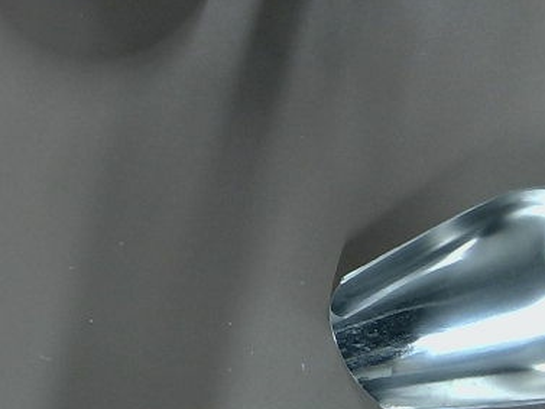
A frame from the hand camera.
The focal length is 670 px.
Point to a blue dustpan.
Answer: I can't tell, because I don't see any blue dustpan.
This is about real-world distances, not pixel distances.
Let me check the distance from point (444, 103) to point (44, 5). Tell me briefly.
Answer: Somewhere around 226 mm.
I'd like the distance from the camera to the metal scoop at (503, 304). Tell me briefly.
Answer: Around 340 mm.
